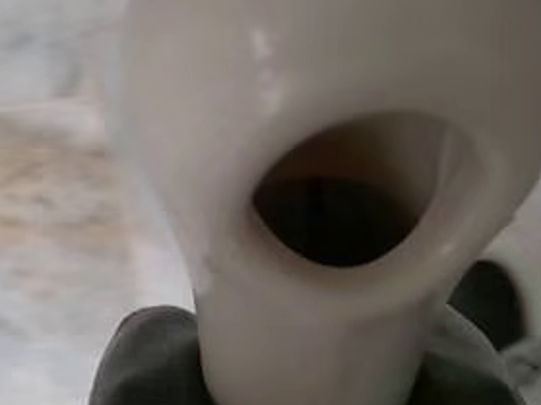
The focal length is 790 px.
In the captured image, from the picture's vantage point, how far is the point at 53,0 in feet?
2.21

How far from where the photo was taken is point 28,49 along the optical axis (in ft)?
2.21

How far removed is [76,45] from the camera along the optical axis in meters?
0.67

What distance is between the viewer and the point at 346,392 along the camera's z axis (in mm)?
68

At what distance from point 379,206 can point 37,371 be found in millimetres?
652

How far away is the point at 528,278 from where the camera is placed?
64.1 centimetres

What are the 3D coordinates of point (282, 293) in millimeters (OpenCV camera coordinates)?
(1, 7, 61)

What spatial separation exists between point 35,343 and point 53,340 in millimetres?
16

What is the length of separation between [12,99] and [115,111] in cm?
8.9

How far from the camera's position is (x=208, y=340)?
0.07 m

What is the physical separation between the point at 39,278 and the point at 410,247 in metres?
0.64

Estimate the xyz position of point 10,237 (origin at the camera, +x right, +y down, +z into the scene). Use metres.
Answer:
(-0.222, 0.030, 0.670)

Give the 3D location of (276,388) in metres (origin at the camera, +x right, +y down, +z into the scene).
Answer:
(0.001, 0.016, 0.068)

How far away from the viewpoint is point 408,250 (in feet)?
0.20

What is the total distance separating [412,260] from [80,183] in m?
0.63

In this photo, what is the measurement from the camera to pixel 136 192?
0.66m

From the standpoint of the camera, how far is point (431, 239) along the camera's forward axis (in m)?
0.06

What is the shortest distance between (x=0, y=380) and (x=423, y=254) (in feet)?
2.21
